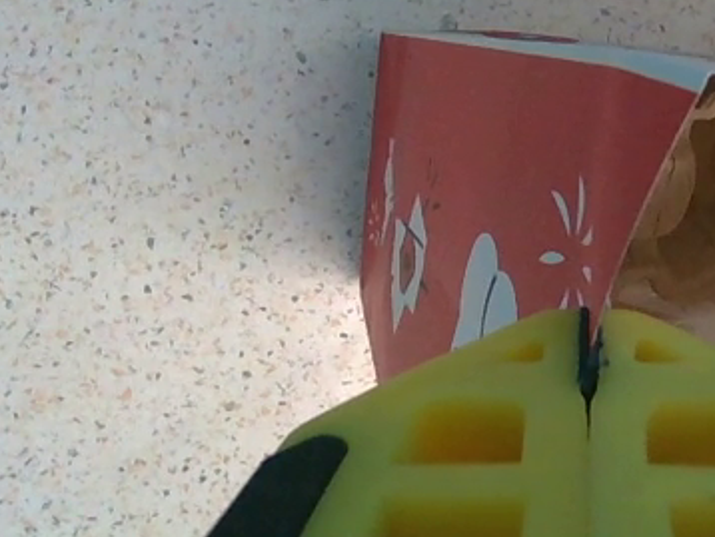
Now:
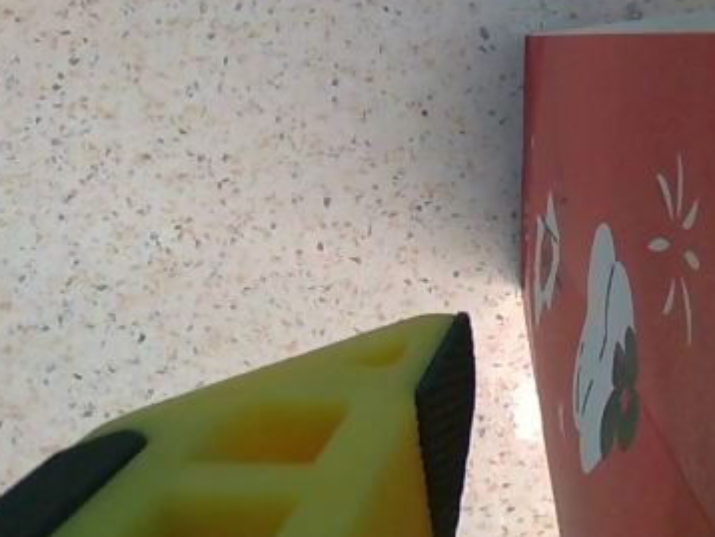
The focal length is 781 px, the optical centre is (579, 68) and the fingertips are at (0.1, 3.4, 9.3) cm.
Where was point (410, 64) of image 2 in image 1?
[227, 95]
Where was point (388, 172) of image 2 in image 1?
[213, 205]
